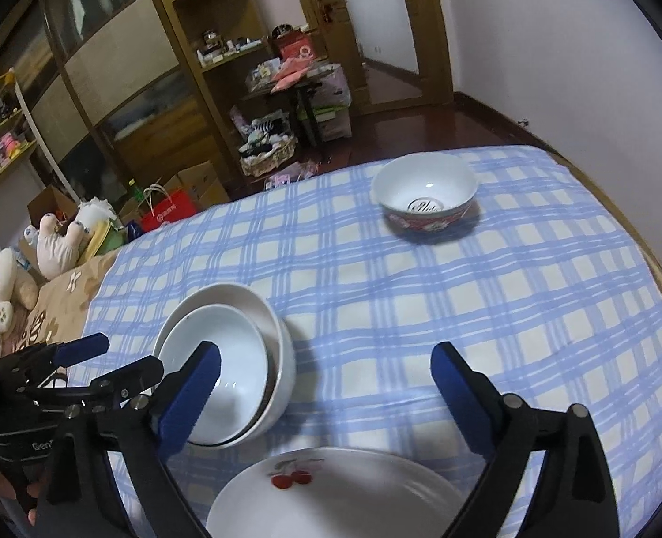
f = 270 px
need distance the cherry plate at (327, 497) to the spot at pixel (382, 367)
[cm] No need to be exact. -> As the crow flies, the cherry plate at (327, 497) to the spot at pixel (382, 367) is 11 centimeters.
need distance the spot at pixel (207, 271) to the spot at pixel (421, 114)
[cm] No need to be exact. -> As the crow flies, the spot at pixel (207, 271) to the spot at pixel (421, 114) is 184 centimeters.
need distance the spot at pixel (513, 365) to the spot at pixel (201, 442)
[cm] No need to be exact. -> As the crow flies, the spot at pixel (513, 365) to the spot at pixel (201, 442) is 24 centimeters.
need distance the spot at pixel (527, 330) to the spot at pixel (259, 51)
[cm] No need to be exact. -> As the crow flies, the spot at pixel (527, 330) to the spot at pixel (259, 51) is 151 centimeters.
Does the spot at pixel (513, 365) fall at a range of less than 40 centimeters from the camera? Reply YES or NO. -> YES
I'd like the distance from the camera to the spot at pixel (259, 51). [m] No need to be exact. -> The distance between the lens and the spot at pixel (259, 51) is 1.02 meters.
